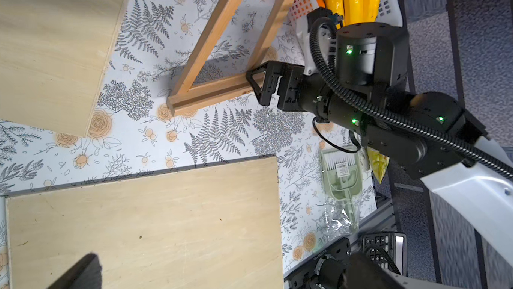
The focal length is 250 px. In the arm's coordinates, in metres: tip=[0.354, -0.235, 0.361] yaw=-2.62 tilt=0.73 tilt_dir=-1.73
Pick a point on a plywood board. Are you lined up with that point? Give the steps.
Plywood board: at (181, 233)
Spot straight below the gripper: (114, 171)
Gap right in the image ≈ 0.109 m
Gap up in the image ≈ -0.104 m
Image right, in the arm's axes = (cos(yaw), sin(yaw)) = (cos(-2.62), sin(-2.62)) = (-0.867, -0.498)
Image up, in the arm's axes = (-sin(yaw), cos(yaw)) = (0.498, -0.867)
Move = gap right * image right + gap up * image up = 0.109 * (-0.867, -0.498) + (-0.104) * (0.498, -0.867) = (-0.146, 0.036) m
New position = tip + move = (0.354, -0.235) + (-0.146, 0.036) = (0.208, -0.199) m
Distance to move = sqrt((-0.146)^2 + 0.036^2) = 0.150 m
Lined up (within 0.02 m)? 0.150 >= 0.02, so no
